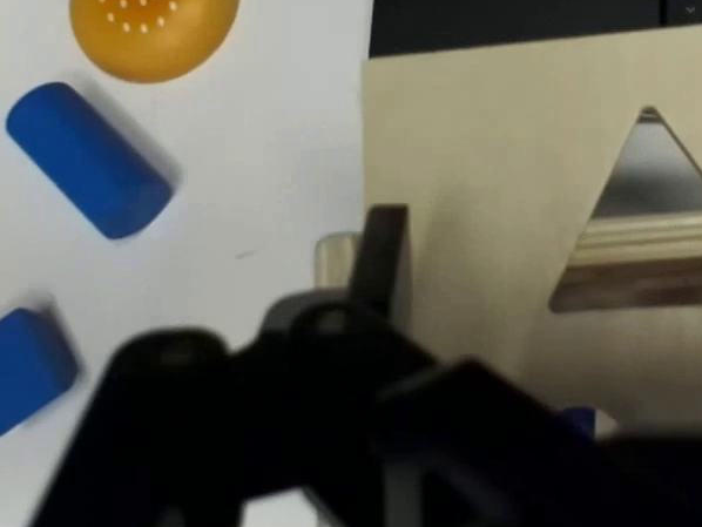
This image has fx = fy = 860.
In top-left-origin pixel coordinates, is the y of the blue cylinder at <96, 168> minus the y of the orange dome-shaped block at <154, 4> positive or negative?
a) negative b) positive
b
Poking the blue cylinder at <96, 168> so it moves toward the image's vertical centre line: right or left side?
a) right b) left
b
